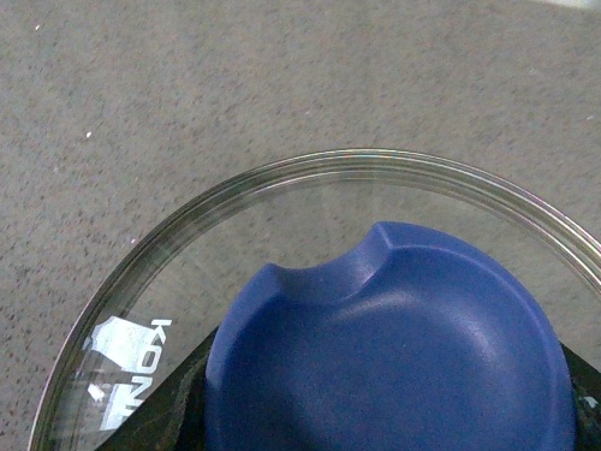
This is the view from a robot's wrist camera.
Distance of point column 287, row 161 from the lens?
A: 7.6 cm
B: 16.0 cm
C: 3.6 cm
B: 16.0 cm
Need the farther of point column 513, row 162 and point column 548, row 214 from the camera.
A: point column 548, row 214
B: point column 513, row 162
B: point column 513, row 162
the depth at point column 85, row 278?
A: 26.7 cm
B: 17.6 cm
A: 26.7 cm
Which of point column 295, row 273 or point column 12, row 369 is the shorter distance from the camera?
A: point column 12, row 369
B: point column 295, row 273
B: point column 295, row 273
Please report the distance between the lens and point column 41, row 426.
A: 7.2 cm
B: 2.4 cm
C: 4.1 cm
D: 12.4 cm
D: 12.4 cm
